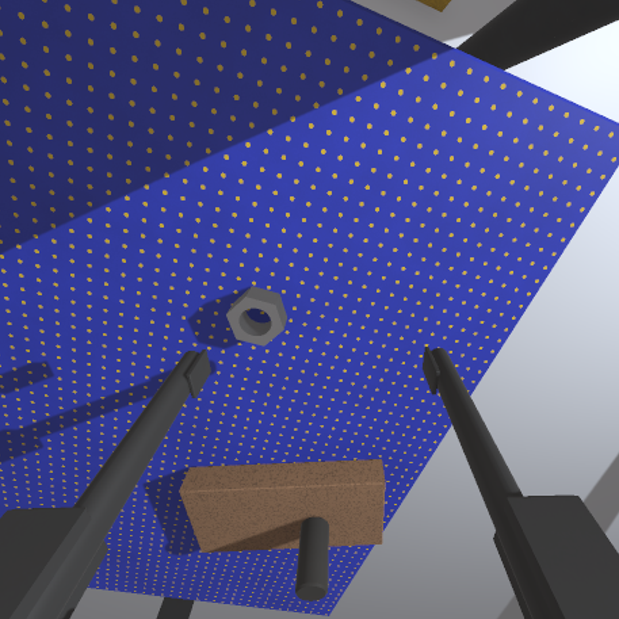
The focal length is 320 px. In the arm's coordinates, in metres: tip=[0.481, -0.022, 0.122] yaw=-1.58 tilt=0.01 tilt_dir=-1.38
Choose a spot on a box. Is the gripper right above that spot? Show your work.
Box: at (285, 503)
Going straight down, the gripper lands at: (322, 294)
Offset right in the image ~ -0.035 m
Offset up in the image ~ -0.184 m
Image right, in the arm's axes = (cos(yaw), sin(yaw)) = (cos(-1.58), sin(-1.58)) = (-0.009, -1.000)
Image up, in the arm's axes = (-sin(yaw), cos(yaw)) = (1.000, -0.009)
Move = offset right * image right + offset up * image up = -0.035 * (-0.009, -1.000) + (-0.184) * (1.000, -0.009) = (-0.184, 0.037) m
Goal = tip + move = (0.481, -0.022) + (-0.184, 0.037) = (0.297, 0.015) m
Length of the move = sqrt((-0.184)**2 + 0.037**2) = 0.188 m
Lined up (within 0.02 m)? 0.188 >= 0.02, so no
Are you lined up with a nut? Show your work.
Nut: at (252, 327)
Going straight down, the gripper lands at: (322, 294)
Offset right in the image ~ -0.048 m
Offset up in the image ~ -0.020 m
Image right, in the arm's axes = (cos(yaw), sin(yaw)) = (cos(-1.58), sin(-1.58)) = (-0.009, -1.000)
Image up, in the arm's axes = (-sin(yaw), cos(yaw)) = (1.000, -0.009)
Move = offset right * image right + offset up * image up = -0.048 * (-0.009, -1.000) + (-0.020) * (1.000, -0.009) = (-0.020, 0.048) m
Goal = tip + move = (0.481, -0.022) + (-0.020, 0.048) = (0.461, 0.026) m
Length of the move = sqrt((-0.020)**2 + 0.048**2) = 0.052 m
Lined up (within 0.02 m)? 0.052 >= 0.02, so no
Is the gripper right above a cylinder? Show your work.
Cylinder: at (313, 560)
Going straight down, the gripper lands at: (322, 294)
Offset right in the image ~ -0.010 m
Offset up in the image ~ -0.203 m
Image right, in the arm's axes = (cos(yaw), sin(yaw)) = (cos(-1.58), sin(-1.58)) = (-0.009, -1.000)
Image up, in the arm's axes = (-sin(yaw), cos(yaw)) = (1.000, -0.009)
Move = offset right * image right + offset up * image up = -0.010 * (-0.009, -1.000) + (-0.203) * (1.000, -0.009) = (-0.203, 0.012) m
Goal = tip + move = (0.481, -0.022) + (-0.203, 0.012) = (0.278, -0.010) m
Length of the move = sqrt((-0.203)**2 + 0.012**2) = 0.203 m
Lined up (within 0.02 m)? 0.203 >= 0.02, so no
